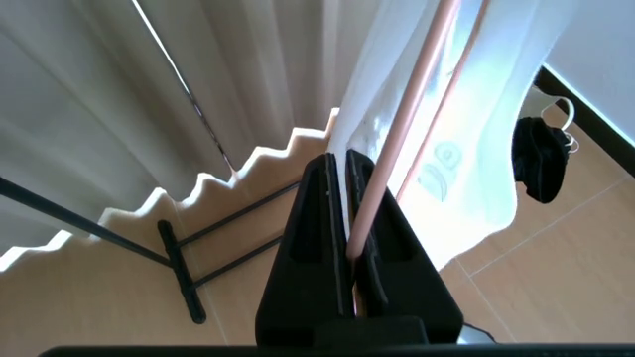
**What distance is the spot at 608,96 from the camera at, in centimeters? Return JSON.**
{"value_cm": 116.2}

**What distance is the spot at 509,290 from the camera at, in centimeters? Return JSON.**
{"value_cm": 104.9}

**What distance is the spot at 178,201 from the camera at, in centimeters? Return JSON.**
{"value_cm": 117.8}

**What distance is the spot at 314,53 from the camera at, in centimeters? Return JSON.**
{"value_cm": 93.8}

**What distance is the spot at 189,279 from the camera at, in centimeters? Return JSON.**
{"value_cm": 108.9}

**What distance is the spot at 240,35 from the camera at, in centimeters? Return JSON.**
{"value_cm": 78.1}

